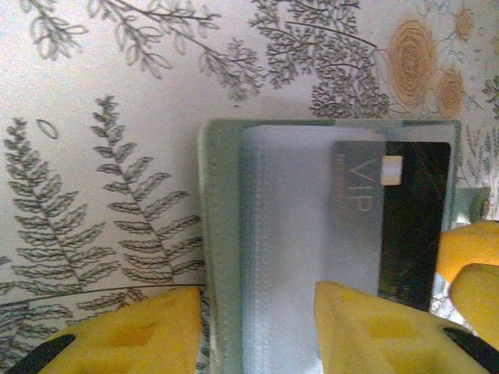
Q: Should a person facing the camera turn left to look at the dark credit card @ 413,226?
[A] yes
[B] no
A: A
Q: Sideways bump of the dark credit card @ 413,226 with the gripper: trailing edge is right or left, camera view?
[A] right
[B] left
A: B
